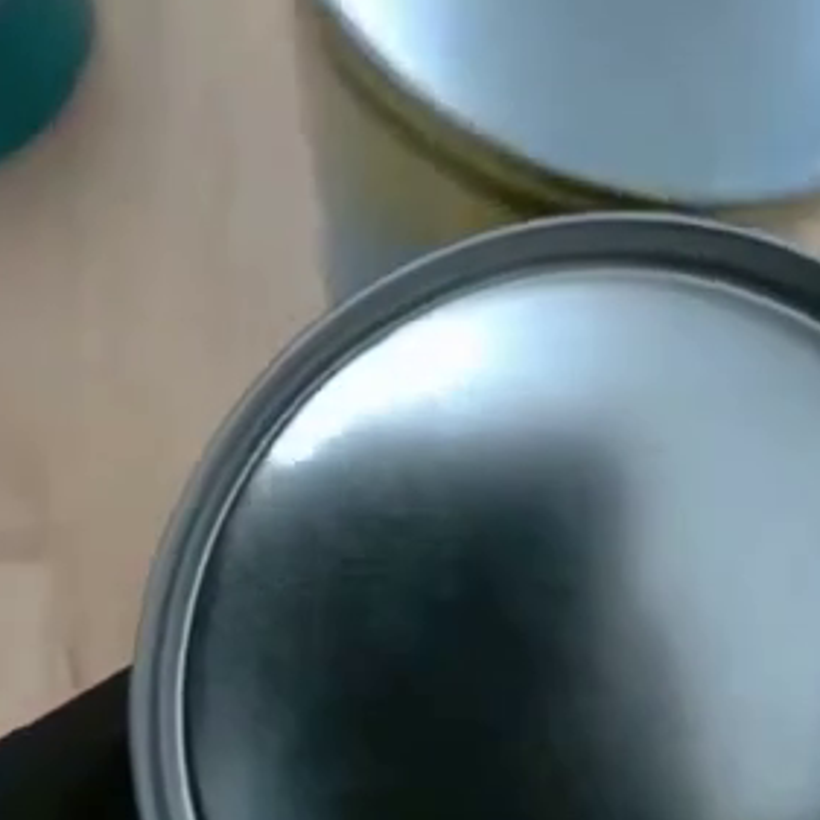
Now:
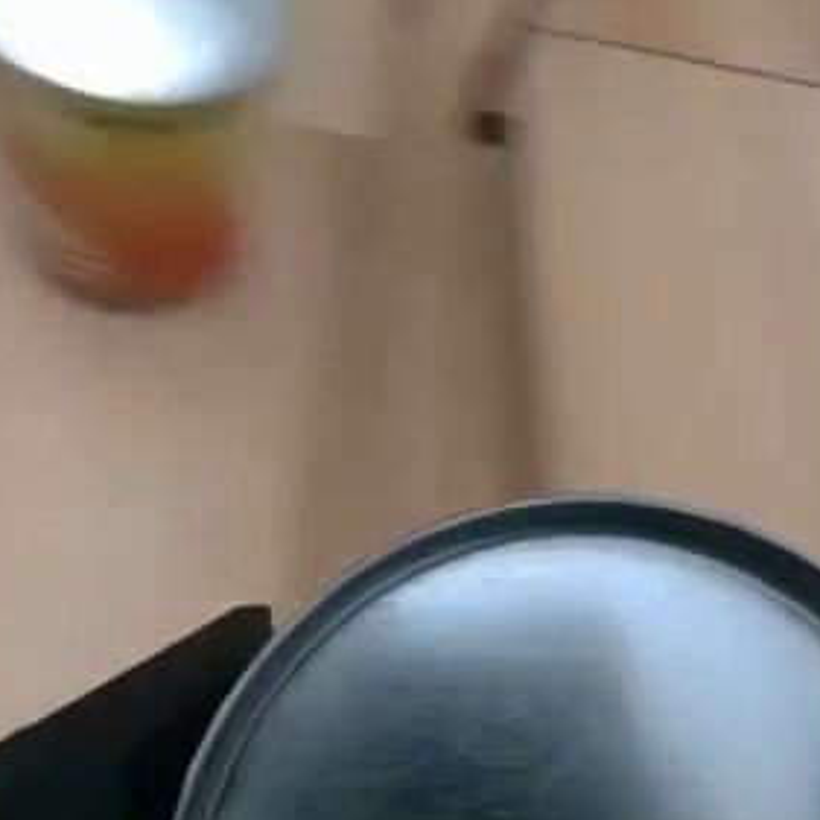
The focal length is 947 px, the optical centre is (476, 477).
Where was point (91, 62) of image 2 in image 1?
out of view
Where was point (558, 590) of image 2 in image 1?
moved
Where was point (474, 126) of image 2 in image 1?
out of view
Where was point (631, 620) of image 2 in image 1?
moved
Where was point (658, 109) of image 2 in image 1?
out of view
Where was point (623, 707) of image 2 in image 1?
moved
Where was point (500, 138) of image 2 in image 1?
out of view
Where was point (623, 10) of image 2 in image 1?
out of view
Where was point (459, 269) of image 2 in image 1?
out of view
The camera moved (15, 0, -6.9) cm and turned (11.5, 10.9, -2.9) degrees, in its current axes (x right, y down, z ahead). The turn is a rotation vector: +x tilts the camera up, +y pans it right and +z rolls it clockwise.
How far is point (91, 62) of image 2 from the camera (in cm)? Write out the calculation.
Same point in image 1: out of view, so can't triangulate
Depth by eye ≈ 19.0 cm
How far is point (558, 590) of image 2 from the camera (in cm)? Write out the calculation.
Same point in image 1: it moved, so can't triangulate
Depth by eye ≈ 8.3 cm
